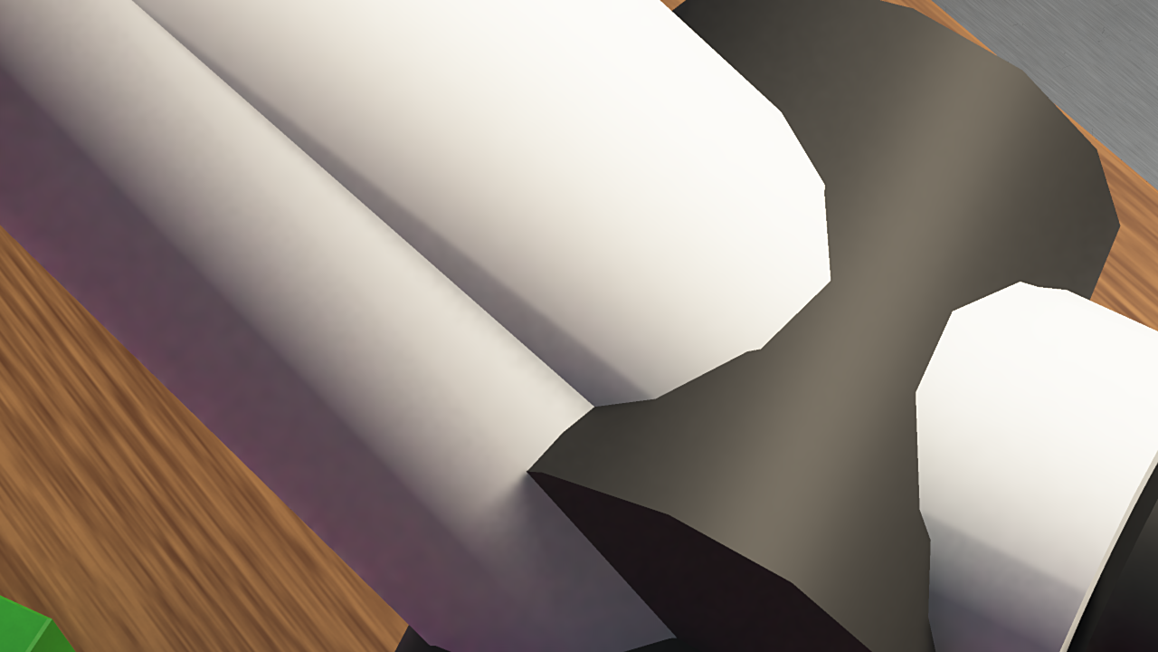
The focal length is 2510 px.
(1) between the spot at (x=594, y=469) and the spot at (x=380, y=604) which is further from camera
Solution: the spot at (x=380, y=604)
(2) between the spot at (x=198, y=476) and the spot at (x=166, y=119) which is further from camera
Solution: the spot at (x=198, y=476)
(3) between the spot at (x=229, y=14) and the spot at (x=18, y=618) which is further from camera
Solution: the spot at (x=18, y=618)
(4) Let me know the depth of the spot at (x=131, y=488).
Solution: 72.4 cm
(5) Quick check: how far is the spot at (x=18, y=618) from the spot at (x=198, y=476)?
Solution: 7.1 cm
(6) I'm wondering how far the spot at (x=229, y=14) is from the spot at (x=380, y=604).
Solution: 37.3 cm
